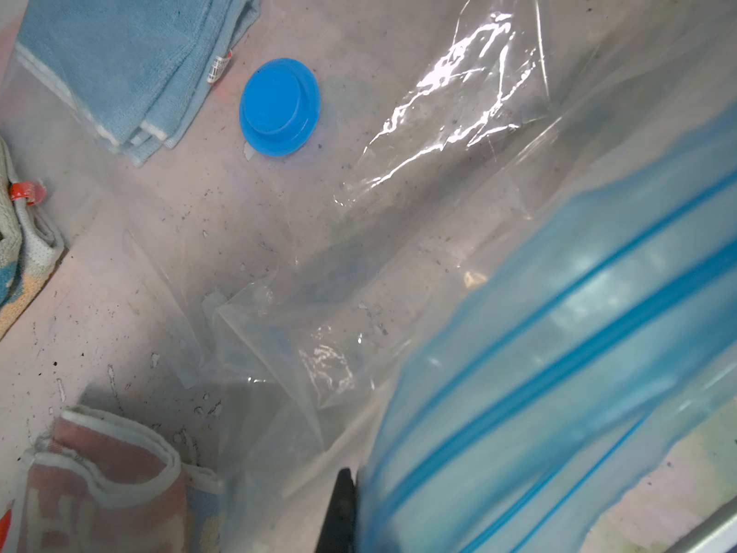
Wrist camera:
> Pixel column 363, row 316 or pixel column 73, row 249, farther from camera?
pixel column 73, row 249
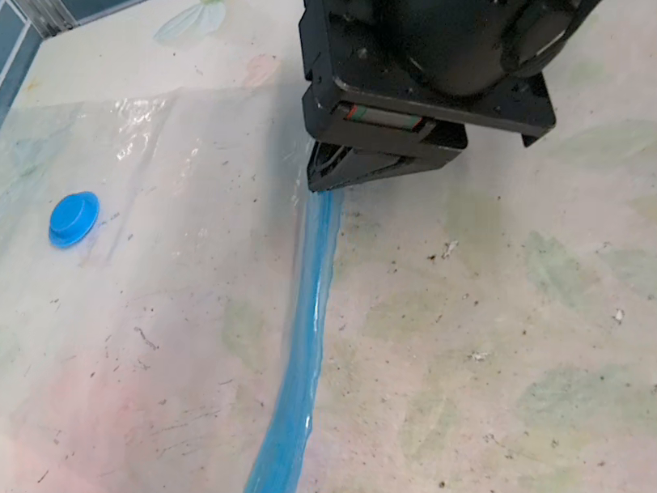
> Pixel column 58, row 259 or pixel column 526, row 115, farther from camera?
pixel column 58, row 259
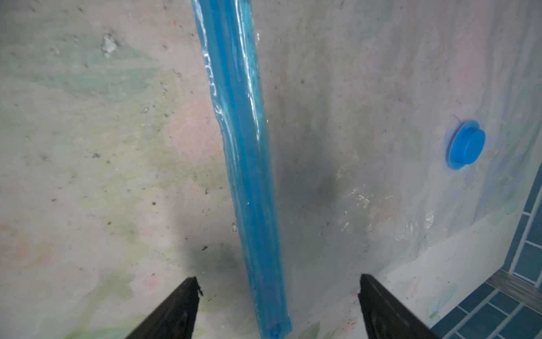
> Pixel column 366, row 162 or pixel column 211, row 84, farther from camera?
pixel column 366, row 162
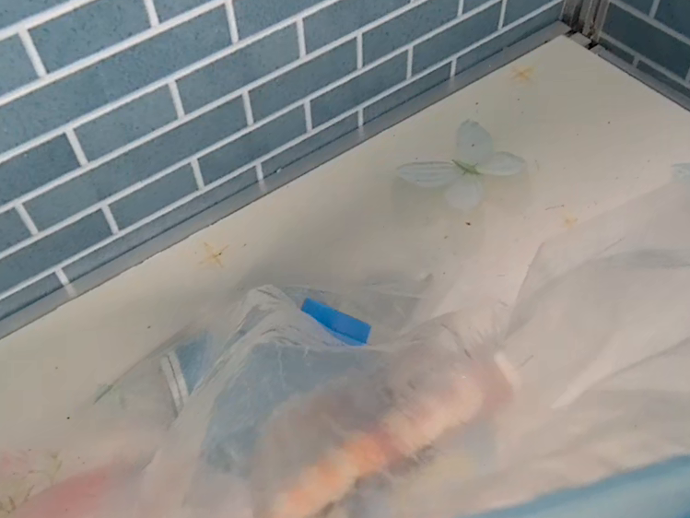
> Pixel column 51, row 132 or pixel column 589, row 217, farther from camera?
pixel column 589, row 217
